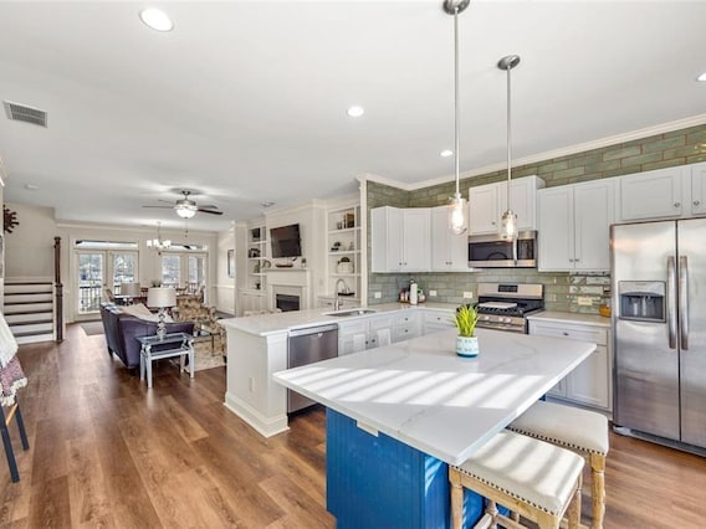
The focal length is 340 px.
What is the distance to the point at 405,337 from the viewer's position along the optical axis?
4.43m

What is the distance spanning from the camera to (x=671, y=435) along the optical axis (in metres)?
2.64

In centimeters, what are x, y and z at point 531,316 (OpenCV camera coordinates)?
(184, 53, 349)

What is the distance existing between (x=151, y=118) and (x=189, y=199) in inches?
139

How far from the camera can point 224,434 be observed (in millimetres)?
2883

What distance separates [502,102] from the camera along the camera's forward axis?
2663mm

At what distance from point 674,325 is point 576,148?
6.60 feet

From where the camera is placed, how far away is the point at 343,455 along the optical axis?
170 centimetres

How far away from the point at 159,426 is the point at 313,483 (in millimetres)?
1668

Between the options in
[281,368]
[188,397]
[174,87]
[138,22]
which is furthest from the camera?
[188,397]

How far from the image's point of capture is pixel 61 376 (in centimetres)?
433

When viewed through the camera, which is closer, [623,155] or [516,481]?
[516,481]

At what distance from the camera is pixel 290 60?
210cm

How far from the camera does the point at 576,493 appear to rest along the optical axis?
1625 millimetres

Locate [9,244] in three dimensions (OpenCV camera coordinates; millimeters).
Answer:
(-7051, -421, 6765)

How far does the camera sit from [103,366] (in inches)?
190

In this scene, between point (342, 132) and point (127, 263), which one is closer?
point (342, 132)

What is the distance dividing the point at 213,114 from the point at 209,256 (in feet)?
31.6

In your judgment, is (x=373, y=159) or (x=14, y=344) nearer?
(x=14, y=344)

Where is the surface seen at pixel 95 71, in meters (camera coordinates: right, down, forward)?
(-1.68, -1.26, 2.16)

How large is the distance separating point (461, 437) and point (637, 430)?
108 inches

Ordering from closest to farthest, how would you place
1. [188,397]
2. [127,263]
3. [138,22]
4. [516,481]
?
[516,481], [138,22], [188,397], [127,263]

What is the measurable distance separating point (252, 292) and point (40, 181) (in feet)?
14.9
